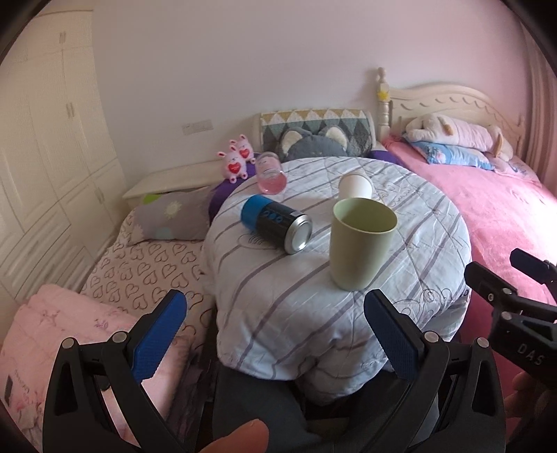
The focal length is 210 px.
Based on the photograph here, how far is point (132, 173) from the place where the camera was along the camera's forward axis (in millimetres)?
1707

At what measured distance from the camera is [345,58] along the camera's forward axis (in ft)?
3.225

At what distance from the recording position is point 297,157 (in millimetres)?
1096

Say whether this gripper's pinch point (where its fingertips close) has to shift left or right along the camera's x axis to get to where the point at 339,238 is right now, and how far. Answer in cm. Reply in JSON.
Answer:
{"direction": "right", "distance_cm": 7.2}

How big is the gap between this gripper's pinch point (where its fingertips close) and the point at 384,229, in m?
0.173

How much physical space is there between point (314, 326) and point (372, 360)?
0.368ft

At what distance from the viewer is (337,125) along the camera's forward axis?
3.642ft

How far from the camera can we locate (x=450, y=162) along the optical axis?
89.0 cm

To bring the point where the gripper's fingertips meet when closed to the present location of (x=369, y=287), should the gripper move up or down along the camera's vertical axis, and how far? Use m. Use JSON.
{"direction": "down", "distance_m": 0.044}

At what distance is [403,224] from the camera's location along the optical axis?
1.142ft

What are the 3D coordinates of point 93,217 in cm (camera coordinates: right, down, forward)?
(-153.6, -9.8, 135.3)

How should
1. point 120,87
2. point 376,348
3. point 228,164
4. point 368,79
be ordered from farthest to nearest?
1. point 120,87
2. point 368,79
3. point 228,164
4. point 376,348

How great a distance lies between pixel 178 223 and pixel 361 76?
4.746 ft

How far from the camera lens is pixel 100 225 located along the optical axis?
143.2cm

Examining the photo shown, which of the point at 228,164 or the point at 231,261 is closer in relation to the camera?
the point at 231,261

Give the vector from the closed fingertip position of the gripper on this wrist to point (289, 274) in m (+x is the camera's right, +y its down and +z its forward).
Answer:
(0.023, 0.029, 0.172)

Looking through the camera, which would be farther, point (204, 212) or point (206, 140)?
point (206, 140)

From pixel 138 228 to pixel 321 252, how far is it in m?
1.238

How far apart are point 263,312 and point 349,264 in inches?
5.40

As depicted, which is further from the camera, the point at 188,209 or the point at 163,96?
the point at 163,96

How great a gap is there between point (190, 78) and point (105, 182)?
1.181 meters

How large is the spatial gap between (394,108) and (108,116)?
236.1 cm

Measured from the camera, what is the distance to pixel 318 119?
3.749 feet

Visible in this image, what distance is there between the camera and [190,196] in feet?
3.819

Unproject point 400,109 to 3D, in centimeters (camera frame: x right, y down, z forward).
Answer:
(85.5, -80.4, 109.1)

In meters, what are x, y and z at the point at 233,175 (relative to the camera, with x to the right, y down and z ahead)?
(-0.179, -0.239, 0.928)

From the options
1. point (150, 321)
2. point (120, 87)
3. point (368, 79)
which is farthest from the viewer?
point (120, 87)
